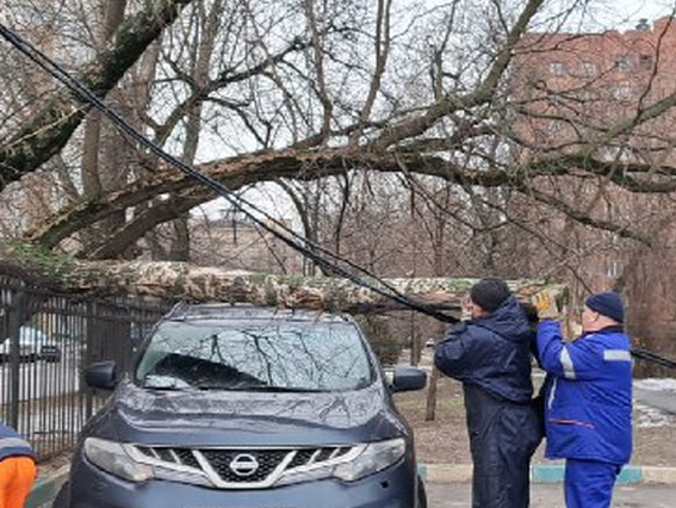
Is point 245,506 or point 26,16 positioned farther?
point 26,16

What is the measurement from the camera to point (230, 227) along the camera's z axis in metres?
20.1

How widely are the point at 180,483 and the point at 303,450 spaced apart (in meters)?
0.63

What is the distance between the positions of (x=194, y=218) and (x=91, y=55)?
6.34 meters

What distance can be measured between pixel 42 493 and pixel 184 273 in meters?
2.61

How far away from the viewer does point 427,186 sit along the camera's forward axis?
1338cm

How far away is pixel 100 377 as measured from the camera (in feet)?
22.0

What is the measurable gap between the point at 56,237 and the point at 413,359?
14.1 meters

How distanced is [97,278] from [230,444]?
2.84 m

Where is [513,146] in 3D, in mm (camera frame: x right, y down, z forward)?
(1877, -1157, 12037)

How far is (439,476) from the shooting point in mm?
10802

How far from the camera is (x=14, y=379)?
9.96 meters

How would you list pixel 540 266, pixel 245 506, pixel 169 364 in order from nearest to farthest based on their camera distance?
pixel 245 506, pixel 169 364, pixel 540 266

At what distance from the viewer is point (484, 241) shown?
15.4 m

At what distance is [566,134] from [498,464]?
759 centimetres

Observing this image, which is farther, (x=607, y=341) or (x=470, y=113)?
(x=470, y=113)

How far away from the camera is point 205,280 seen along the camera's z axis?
758 centimetres

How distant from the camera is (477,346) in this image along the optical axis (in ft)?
19.4

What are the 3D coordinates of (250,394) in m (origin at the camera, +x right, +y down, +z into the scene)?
(-0.49, 0.78, 6.25)

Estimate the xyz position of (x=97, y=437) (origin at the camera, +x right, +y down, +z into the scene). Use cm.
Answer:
(-126, 96, 583)

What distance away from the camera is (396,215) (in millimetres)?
18558

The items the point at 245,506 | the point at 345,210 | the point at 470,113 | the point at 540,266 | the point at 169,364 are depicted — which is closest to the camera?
the point at 245,506
